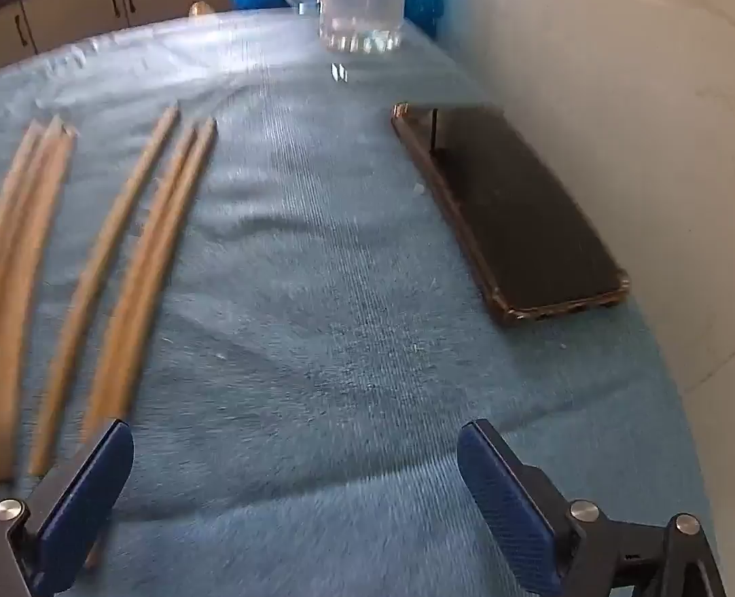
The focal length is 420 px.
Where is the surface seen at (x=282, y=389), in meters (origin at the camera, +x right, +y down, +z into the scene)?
(-0.029, 0.031, 0.138)

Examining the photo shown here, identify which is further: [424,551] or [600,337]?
[600,337]

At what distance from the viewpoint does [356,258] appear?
6.96 inches

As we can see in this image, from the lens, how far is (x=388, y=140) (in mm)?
234

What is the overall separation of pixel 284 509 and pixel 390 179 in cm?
16.4

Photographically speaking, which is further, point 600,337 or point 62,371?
point 600,337

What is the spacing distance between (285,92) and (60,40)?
1377 mm

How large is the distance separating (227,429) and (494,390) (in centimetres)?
9.5

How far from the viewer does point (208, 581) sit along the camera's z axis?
0.096m

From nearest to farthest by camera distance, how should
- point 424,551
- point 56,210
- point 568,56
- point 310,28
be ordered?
1. point 424,551
2. point 56,210
3. point 568,56
4. point 310,28

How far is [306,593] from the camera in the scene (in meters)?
0.098

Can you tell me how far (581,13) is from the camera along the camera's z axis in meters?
0.279

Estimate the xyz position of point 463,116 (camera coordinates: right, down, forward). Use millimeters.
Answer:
(65, -116, 247)

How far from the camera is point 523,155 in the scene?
225 millimetres

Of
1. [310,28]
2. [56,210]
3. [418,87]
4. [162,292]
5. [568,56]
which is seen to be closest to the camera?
[162,292]

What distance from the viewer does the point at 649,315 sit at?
0.945 ft

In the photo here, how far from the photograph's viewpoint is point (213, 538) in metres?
0.104

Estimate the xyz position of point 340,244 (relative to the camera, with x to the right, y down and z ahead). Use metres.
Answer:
(-0.011, -0.023, 0.181)

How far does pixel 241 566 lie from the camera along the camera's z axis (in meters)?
0.100

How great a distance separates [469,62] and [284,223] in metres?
0.474

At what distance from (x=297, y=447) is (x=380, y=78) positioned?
0.894ft

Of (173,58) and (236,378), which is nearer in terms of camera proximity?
(236,378)

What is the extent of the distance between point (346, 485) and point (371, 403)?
30mm
